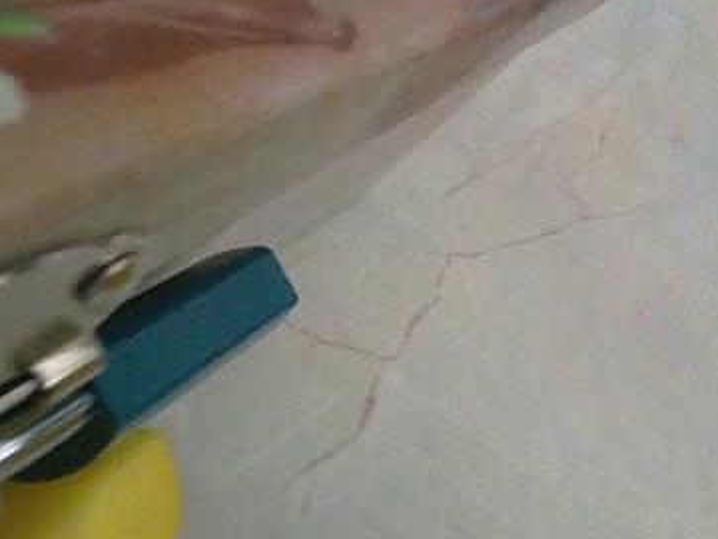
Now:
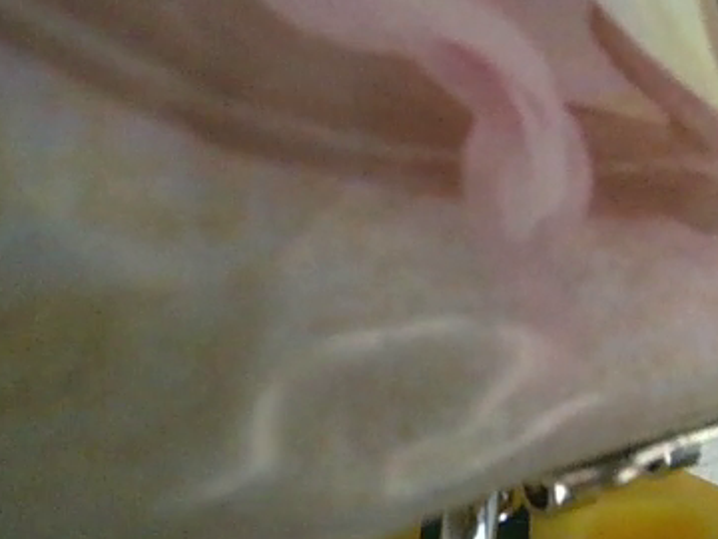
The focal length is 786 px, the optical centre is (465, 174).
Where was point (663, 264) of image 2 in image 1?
out of view
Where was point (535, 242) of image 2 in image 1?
out of view
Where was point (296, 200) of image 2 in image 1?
out of view
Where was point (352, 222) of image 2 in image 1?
out of view
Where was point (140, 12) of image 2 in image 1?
out of view
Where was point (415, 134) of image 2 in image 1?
out of view
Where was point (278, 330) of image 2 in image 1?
out of view
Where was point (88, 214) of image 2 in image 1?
out of view
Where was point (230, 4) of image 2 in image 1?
out of view
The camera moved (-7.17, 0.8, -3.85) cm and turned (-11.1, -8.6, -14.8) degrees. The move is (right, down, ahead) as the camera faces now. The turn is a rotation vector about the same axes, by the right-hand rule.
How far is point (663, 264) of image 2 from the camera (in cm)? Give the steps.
In image 1: out of view, so can't triangulate
Depth by eye ≈ 5.1 cm
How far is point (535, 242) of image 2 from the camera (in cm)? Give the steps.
In image 1: out of view, so can't triangulate
Depth by eye ≈ 4.6 cm
